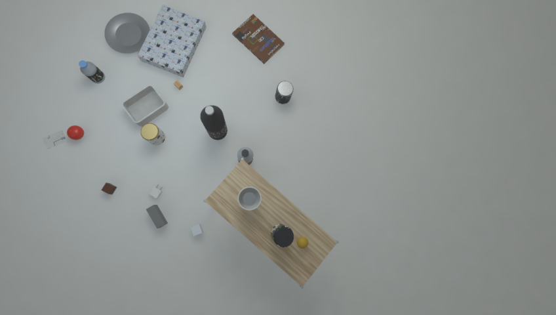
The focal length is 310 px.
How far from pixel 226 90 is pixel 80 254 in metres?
0.937

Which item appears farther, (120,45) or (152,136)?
(120,45)

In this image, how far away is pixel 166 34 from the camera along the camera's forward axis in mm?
1414

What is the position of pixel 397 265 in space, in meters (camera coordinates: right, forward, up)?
(0.538, 1.404, -0.488)

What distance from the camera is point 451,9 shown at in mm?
1638

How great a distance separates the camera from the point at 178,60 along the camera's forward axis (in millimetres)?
1400

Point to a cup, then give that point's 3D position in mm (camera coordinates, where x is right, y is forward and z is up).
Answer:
[249,198], at (-100, 1088, -143)

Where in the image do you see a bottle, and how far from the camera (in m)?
(92, 71), 1.310 m

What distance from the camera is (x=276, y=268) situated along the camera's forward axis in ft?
4.438

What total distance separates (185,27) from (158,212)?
0.839m

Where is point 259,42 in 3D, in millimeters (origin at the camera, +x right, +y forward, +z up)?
(-87, 1493, 550)

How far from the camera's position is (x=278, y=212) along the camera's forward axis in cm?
109.3

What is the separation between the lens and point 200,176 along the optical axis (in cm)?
138.3

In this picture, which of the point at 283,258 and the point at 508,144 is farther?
the point at 508,144

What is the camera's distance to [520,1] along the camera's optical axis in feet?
5.533

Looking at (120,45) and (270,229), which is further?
(120,45)

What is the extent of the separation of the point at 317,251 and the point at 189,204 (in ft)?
1.986

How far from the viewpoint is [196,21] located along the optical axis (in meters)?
1.437

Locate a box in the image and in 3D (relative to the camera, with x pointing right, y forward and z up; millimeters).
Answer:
[172,41], at (-478, 1412, 529)

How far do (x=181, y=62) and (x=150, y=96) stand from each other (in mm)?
211

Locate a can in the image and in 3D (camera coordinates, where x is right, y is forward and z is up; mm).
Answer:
(153, 134), at (-516, 1283, 96)
